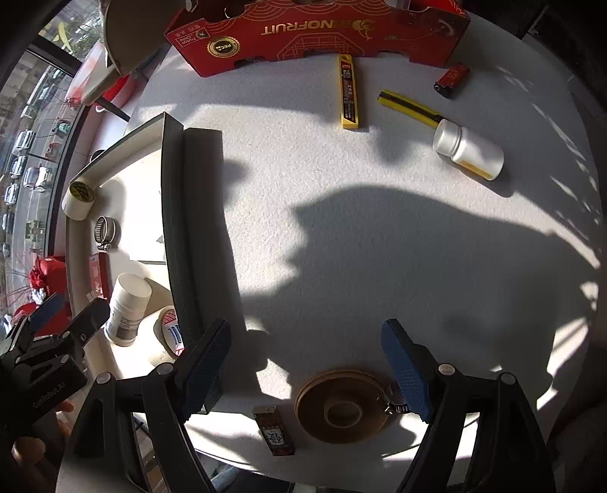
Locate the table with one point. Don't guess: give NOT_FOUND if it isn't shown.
(379, 246)
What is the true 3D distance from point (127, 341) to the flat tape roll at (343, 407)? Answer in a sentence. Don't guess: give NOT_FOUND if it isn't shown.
They're about 229 millimetres apart.
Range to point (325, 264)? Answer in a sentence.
That's 196 millimetres.
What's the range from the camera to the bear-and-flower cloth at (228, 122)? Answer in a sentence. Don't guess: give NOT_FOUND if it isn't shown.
NOT_FOUND
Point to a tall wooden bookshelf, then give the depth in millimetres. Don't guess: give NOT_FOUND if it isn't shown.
NOT_FOUND
